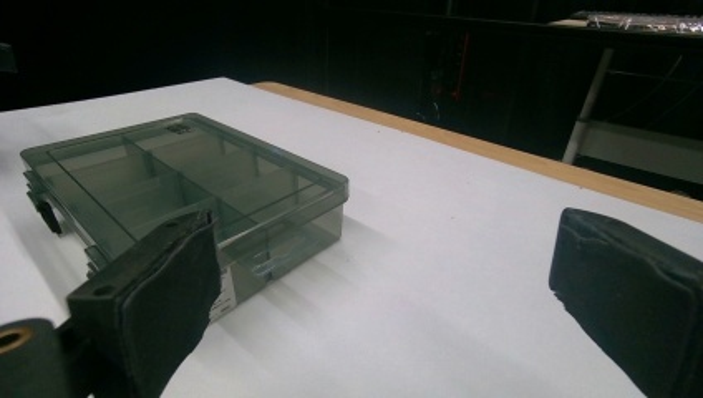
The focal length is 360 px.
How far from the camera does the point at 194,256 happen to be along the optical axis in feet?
0.24

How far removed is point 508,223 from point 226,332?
21.7 centimetres

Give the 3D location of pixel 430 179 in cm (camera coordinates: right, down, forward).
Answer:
(7.5, -1.8, 34.0)

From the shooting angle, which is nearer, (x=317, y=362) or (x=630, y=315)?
(x=630, y=315)

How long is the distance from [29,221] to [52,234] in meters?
0.03

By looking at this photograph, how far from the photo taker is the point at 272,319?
0.640ft

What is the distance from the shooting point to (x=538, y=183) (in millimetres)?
346

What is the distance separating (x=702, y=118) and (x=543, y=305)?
1571mm

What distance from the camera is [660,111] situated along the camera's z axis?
135.0 cm

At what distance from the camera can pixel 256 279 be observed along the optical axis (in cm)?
20.2

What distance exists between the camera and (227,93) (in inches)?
22.60

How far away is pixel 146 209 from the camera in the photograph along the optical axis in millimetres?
238

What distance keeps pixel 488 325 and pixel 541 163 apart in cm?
28.8

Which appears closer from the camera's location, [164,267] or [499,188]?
[164,267]

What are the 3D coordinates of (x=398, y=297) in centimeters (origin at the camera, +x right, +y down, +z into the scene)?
(2.8, 5.8, 21.2)

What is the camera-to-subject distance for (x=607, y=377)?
17.1 centimetres

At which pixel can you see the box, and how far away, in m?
(166, 174), 0.240 m

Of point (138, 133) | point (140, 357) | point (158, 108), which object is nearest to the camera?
point (140, 357)
